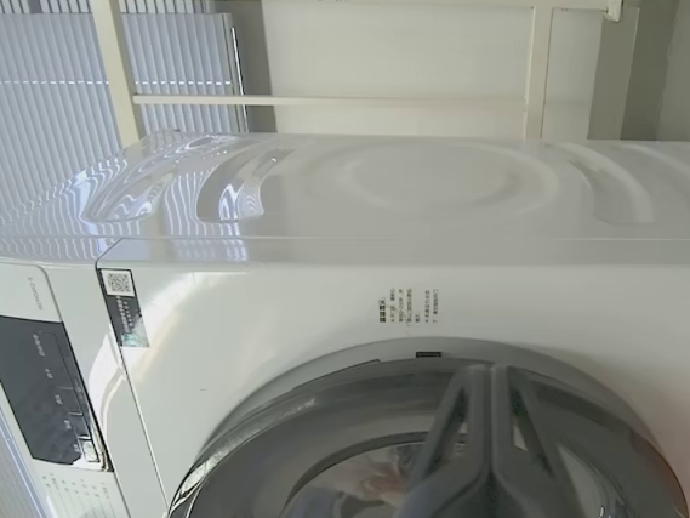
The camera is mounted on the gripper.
Of the surface at (46, 348) and the surface at (669, 300), the lower depth value goes to the surface at (669, 300).
The distance from the surface at (123, 399) to the surface at (485, 282) is 29.5cm.
The surface at (204, 368) sits 46.4cm from the camera.
